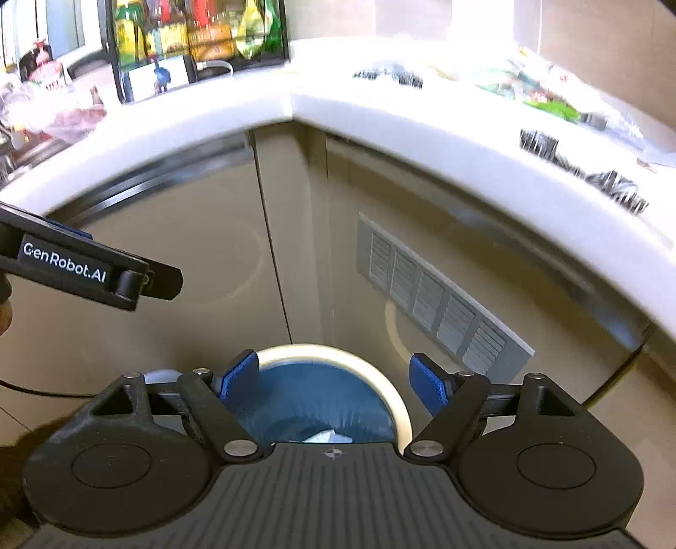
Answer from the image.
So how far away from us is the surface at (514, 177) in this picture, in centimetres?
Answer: Approximately 15.2 cm.
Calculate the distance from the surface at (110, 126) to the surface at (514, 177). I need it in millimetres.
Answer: Approximately 479 mm.
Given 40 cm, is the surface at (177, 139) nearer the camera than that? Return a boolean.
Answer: True
